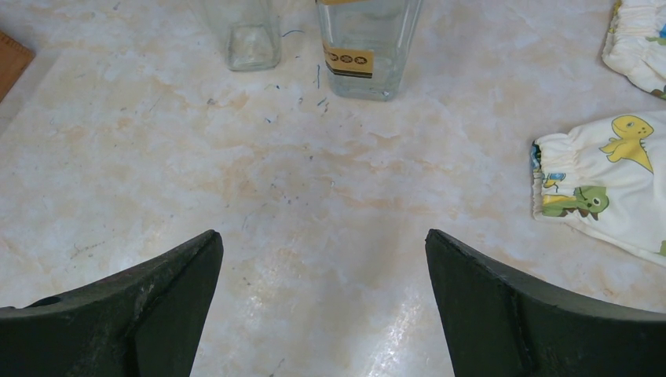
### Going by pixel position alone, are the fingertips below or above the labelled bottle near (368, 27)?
Below

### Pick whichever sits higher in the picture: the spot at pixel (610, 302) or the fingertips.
The fingertips

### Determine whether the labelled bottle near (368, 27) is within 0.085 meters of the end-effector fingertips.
No

